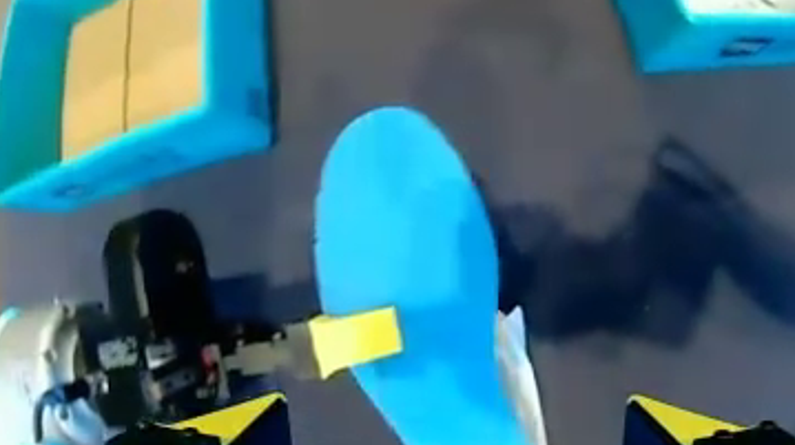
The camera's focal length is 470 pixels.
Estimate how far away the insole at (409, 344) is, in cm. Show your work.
Real span ≈ 7.8 cm
Opposite edges: (339, 364), (497, 320)
Span in the image = √((497 - 339)² + (364 - 320)²) = 164 px
Distance = focal length · real span / span in the image = 470 · 7.8 / 164 = 22.4 cm
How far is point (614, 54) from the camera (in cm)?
46.9
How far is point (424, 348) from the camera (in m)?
0.22
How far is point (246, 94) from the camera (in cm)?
41.8
